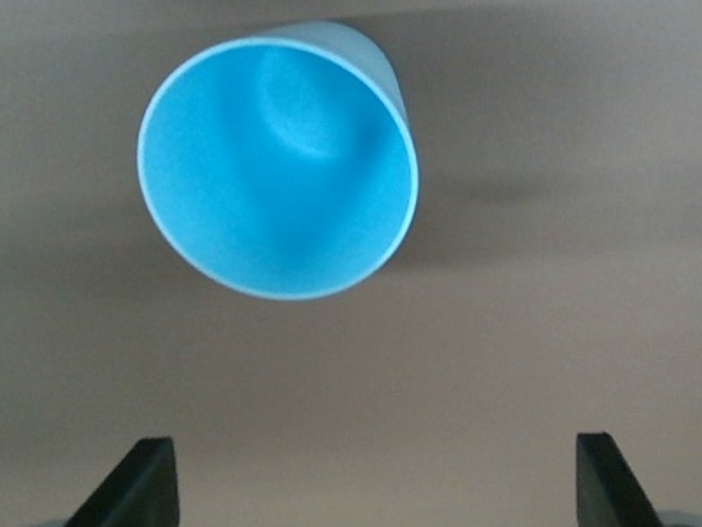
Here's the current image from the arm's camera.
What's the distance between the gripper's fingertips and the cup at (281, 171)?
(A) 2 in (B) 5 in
B
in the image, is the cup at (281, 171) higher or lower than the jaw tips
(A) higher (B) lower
A
